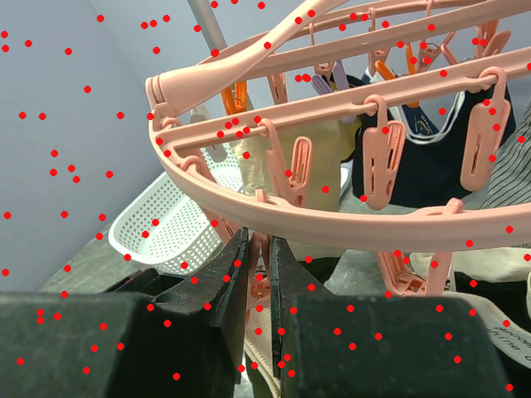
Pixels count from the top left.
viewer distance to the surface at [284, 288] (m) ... 0.082
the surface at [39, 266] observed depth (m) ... 0.771
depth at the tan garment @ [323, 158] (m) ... 0.218
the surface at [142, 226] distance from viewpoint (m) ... 0.743
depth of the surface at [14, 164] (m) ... 0.705
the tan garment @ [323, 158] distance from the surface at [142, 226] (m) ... 0.628
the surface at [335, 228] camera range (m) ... 0.114
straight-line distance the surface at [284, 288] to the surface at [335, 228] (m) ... 0.039
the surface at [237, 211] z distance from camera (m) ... 0.132
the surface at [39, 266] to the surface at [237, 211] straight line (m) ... 0.854
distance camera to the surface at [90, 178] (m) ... 0.832
